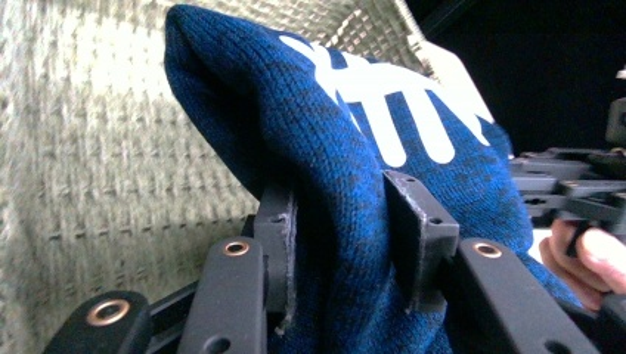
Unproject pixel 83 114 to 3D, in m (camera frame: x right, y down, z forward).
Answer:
(-0.143, -0.039, 0.198)

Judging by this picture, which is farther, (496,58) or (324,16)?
(496,58)

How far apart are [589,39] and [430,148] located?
1.61m

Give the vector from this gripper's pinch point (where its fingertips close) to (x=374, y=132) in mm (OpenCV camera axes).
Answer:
(16, -27, 22)

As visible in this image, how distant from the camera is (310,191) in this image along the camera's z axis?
8.9 cm

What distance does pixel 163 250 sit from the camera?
0.19 meters

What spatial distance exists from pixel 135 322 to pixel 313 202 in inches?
2.00

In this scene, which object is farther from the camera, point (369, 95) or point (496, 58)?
point (496, 58)

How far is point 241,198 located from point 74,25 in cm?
16.2

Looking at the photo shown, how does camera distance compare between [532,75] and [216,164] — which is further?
[532,75]

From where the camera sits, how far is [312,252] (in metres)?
0.09

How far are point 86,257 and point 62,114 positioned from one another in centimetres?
8.8

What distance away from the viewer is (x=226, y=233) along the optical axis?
0.22 meters

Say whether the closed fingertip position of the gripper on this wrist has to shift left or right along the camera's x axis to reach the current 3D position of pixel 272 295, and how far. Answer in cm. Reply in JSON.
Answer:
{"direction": "left", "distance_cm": 1.9}

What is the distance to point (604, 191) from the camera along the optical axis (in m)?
0.17

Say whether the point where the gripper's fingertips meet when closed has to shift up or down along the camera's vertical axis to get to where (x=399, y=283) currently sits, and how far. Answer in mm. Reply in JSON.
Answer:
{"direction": "down", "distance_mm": 21}

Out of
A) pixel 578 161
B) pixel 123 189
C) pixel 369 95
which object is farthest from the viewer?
pixel 578 161

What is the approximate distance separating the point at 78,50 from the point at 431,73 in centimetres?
25.5

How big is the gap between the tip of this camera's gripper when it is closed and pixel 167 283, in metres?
0.13

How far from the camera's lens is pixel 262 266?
0.07 m

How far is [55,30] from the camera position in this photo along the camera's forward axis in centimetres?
20.7

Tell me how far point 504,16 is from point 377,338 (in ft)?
5.95

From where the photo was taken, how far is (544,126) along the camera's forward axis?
4.416 ft

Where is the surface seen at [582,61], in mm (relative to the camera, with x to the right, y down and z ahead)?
(1069, -462, 1264)

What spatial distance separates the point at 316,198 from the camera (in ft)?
0.29

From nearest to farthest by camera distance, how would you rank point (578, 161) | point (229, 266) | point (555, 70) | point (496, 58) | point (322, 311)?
point (229, 266)
point (322, 311)
point (578, 161)
point (555, 70)
point (496, 58)

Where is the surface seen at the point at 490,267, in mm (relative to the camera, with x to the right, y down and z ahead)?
(36, 18, 64)
